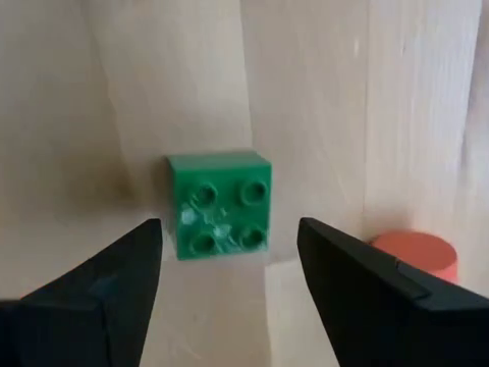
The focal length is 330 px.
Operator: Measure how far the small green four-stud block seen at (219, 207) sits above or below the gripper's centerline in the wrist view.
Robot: About 1.1 centimetres up.
